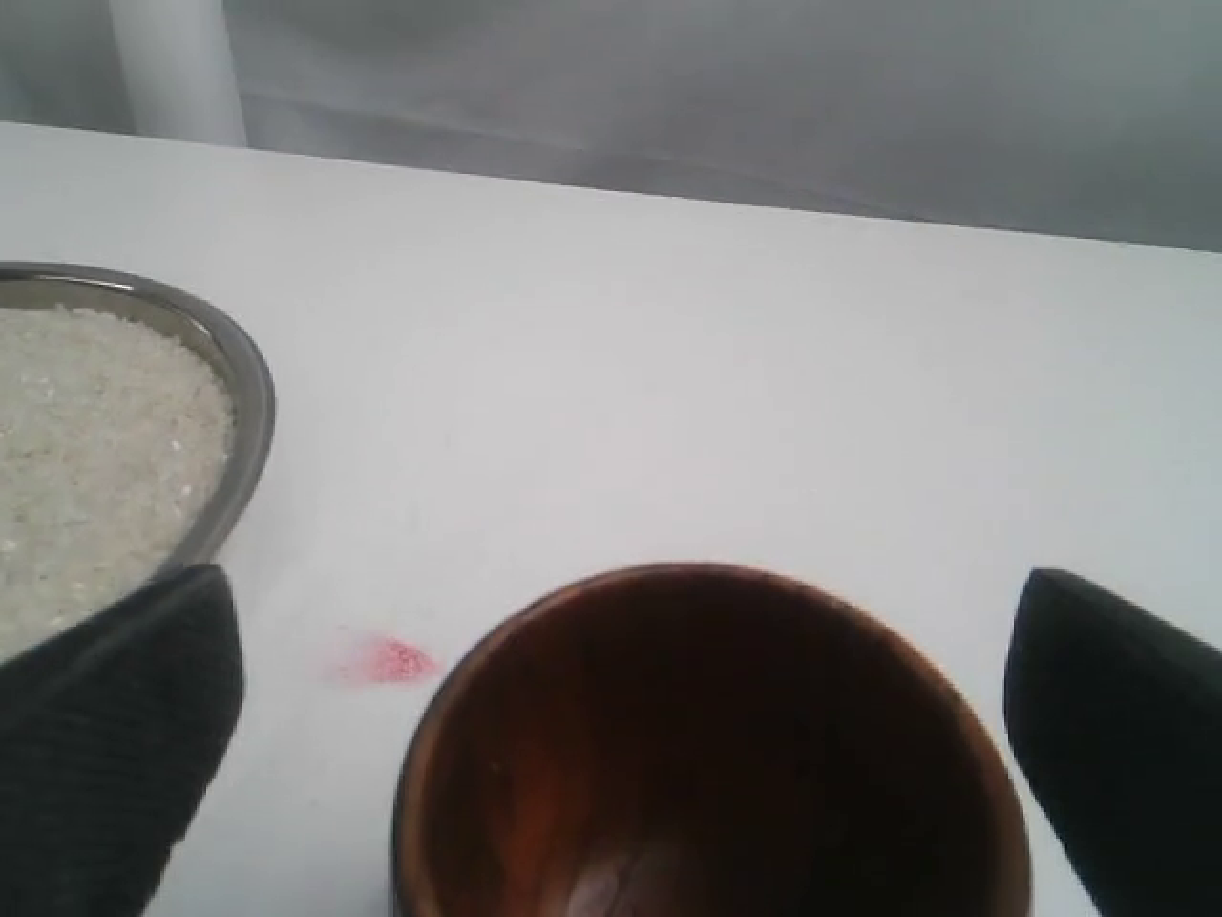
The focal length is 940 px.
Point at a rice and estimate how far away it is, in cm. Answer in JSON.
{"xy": [117, 419], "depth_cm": 23.9}
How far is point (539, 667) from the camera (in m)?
0.125
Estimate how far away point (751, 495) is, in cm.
26.8
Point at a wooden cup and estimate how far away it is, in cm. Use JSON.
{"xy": [680, 740], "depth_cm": 14.1}
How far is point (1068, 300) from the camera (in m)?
0.364
